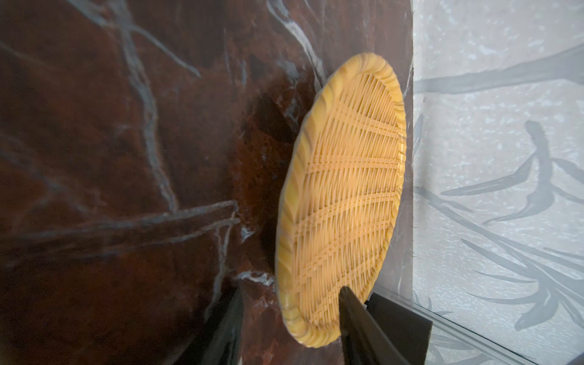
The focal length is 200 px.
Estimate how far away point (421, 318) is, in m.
0.177
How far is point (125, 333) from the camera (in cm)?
6.5
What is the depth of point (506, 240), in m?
0.393
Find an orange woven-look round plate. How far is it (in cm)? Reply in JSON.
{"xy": [341, 190], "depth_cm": 14.5}
